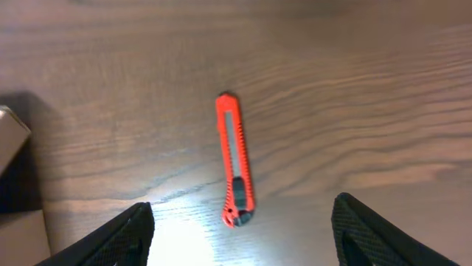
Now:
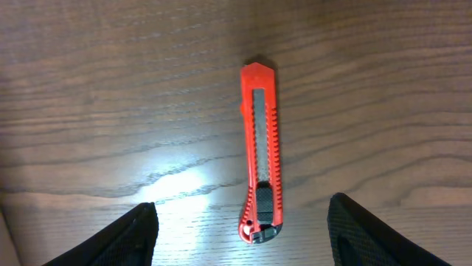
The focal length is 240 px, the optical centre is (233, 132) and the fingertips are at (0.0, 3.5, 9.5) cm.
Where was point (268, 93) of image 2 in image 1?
[234, 113]
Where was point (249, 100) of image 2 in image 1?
[222, 119]
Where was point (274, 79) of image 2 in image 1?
[238, 104]
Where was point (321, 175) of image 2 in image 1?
[278, 170]
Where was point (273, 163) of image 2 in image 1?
[243, 162]
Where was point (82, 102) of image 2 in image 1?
[110, 129]
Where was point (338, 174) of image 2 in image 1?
[290, 169]
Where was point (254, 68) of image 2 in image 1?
[224, 97]
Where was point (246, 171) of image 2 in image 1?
[224, 169]
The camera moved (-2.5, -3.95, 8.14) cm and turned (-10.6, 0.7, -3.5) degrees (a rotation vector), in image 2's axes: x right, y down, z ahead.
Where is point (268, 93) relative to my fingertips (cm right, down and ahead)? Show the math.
In image 1: (234, 113)
Lens distortion: small
Corrected for the turn = (234, 113) rotated by (10.6, -0.7, 3.5) degrees = (234, 67)
Disparity in x = 234 - 268 = -34 px
Pixels from centre = 234 - 233 = 1 px
Depth = (focal length * move right - pixels from centre * move ahead) / disparity = (240 * (-2.5) - 1 * 8.14) / (-34) = (-600 - 8.14) / (-34) = -608.14 / (-34) = 17.9 cm
Right of the camera = (x - centre x) * depth / focal length = (268 - 233) * 17.9 / 240 = 2.6 cm
Down from the camera = (y - centre y) * depth / focal length = (93 - 132) * 17.9 / 240 = -2.9 cm
From the fingertips = (right, down, depth) - fingertips = (2.6, -2.9, 17.9) - (0.0, 3.5, 9.5) = (2.6, -6.4, 8.4) cm
Is that point where the fingertips would close? no
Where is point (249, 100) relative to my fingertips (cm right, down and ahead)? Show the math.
In image 1: (222, 119)
Lens distortion: small
Corrected for the turn = (222, 119) rotated by (10.6, -0.7, 3.5) degrees = (221, 73)
Disparity in x = 221 - 249 = -28 px
Pixels from centre = 221 - 233 = -12 px
Depth = (focal length * move right - pixels from centre * move ahead) / disparity = (240 * (-2.5) - (-12) * 8.14) / (-28) = (-600 - (-97.68)) / (-28) = -502.32 / (-28) = 17.9 cm
Right of the camera = (x - centre x) * depth / focal length = (249 - 233) * 17.9 / 240 = 1.2 cm
Down from the camera = (y - centre y) * depth / focal length = (100 - 132) * 17.9 / 240 = -2.4 cm
From the fingertips = (right, down, depth) - fingertips = (1.2, -2.4, 17.9) - (0.0, 3.5, 9.5) = (1.2, -5.9, 8.4) cm
Is that point where the fingertips would close? no
